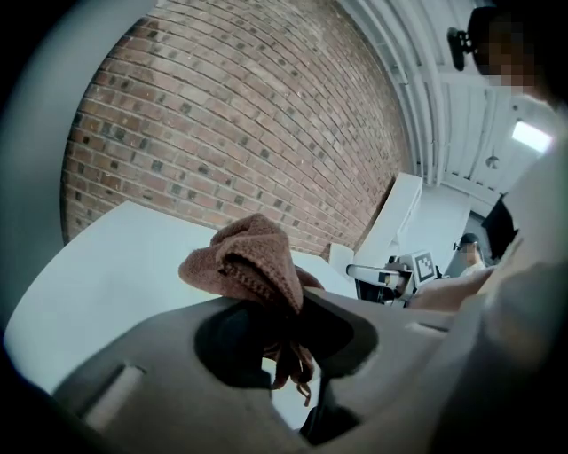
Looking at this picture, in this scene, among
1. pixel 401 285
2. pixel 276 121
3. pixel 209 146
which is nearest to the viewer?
pixel 401 285

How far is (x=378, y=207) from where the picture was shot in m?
1.341

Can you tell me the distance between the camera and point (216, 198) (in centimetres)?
53.0

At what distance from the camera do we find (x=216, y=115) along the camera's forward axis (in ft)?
1.279

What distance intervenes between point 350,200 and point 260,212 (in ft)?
2.426

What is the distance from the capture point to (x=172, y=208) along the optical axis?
0.454 meters

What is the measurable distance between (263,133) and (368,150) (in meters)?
0.861

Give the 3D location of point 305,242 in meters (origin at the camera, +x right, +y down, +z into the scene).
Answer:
(0.158, 0.127, 0.934)

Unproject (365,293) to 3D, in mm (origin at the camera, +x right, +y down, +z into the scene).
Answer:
(187, 159, 259)

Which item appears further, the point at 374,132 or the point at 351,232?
the point at 351,232

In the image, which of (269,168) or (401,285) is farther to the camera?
(269,168)

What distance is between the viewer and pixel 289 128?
21.35 inches

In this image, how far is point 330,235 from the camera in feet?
3.465

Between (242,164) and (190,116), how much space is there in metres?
0.280

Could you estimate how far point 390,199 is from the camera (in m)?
1.205

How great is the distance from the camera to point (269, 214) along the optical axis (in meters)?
0.695

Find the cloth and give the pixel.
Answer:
(253, 262)

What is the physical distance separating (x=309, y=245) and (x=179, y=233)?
0.803 metres
